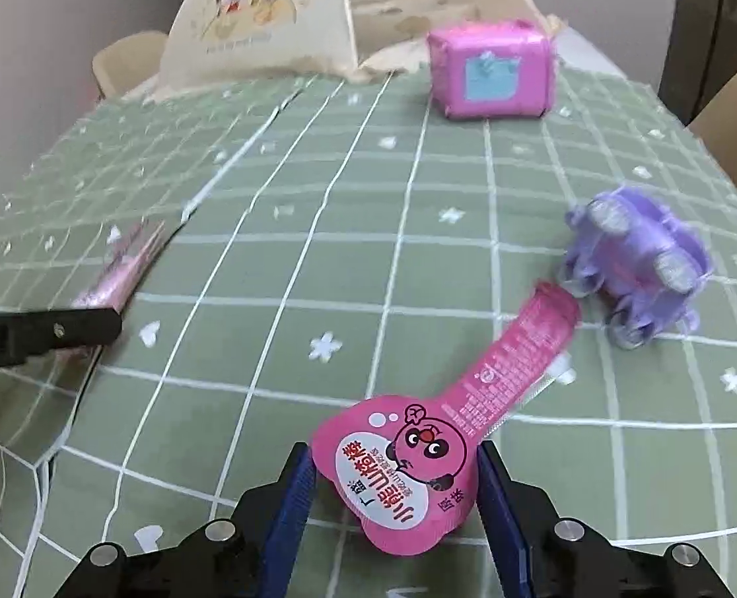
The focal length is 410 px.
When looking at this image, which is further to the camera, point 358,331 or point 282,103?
point 282,103

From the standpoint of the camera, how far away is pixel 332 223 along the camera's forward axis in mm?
228

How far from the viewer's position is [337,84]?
1.320 feet

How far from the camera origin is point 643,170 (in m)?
0.253

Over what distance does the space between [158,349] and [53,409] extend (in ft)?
0.247

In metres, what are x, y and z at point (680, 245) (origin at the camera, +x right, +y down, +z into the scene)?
(0.151, -0.032, 0.156)

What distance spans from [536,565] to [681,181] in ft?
1.050

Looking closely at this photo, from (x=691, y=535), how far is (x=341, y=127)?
349 millimetres

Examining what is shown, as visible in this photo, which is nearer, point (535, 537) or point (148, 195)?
point (535, 537)

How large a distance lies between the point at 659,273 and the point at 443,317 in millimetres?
94

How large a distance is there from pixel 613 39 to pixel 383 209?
1.947m

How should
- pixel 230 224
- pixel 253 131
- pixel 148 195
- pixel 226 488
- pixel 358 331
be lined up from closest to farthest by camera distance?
pixel 226 488 < pixel 358 331 < pixel 230 224 < pixel 148 195 < pixel 253 131

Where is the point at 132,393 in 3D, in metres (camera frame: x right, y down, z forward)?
(-0.113, 0.041, 0.167)

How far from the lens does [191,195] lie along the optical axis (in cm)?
27.6

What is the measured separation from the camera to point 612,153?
269mm

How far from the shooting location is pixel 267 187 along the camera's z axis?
0.265 m

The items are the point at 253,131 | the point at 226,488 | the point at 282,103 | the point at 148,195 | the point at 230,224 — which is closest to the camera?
the point at 226,488

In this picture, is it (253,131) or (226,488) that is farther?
(253,131)

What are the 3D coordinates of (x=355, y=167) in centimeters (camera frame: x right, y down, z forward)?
(-0.9, -9.0, 26.9)

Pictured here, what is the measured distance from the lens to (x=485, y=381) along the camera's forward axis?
0.122 m

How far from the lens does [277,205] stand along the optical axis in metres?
0.248

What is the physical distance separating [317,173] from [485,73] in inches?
5.94

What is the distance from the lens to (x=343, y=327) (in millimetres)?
178
